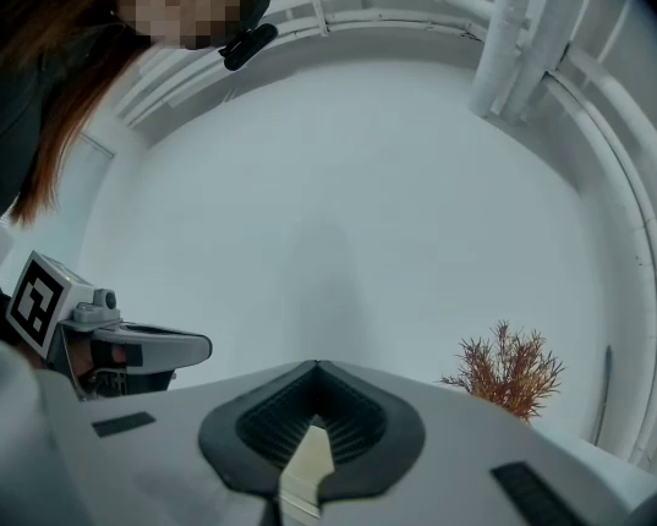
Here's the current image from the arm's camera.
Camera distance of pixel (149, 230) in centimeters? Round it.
Pixel (149, 230) has a depth from the camera of 92 cm.

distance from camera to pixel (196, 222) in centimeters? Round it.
Pixel (196, 222) lies at roughly 80 cm from the camera.

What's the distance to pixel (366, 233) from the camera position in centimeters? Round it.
Pixel (366, 233) appears at a camera distance of 62 cm.

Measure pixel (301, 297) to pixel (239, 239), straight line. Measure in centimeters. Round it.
Between pixel (301, 297) and pixel (239, 239), the distance is 37 cm.

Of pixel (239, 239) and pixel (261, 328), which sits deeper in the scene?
Of the two, pixel (239, 239) and pixel (261, 328), the farther is pixel (239, 239).

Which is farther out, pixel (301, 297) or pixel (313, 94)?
Between pixel (301, 297) and pixel (313, 94), the more distant from the lens is pixel (313, 94).

